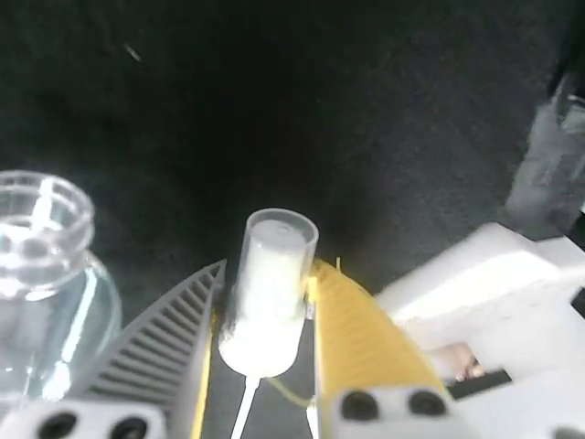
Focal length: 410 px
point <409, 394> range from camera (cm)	8.0
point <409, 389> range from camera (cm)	8.1
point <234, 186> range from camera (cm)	12.4
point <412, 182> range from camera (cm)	13.4
